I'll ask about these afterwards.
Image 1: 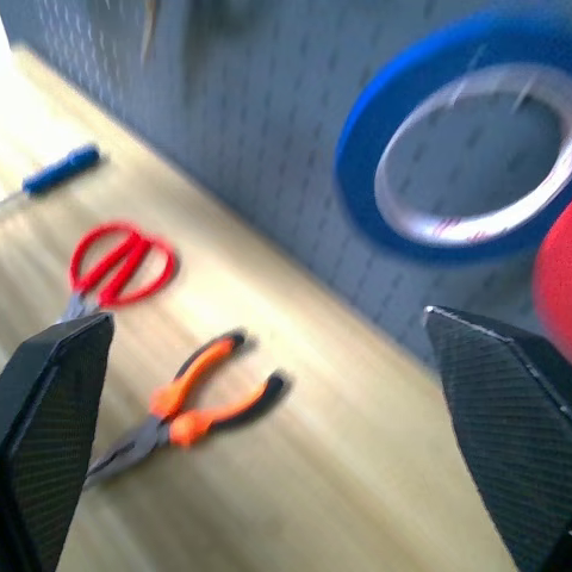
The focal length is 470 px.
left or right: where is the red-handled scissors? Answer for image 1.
Left
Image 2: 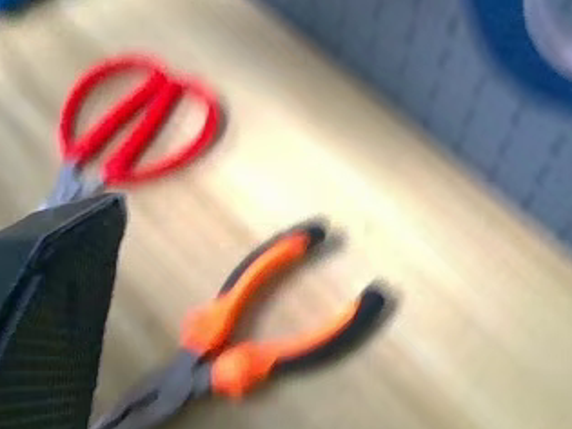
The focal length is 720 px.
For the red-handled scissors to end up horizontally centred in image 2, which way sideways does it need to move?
Right
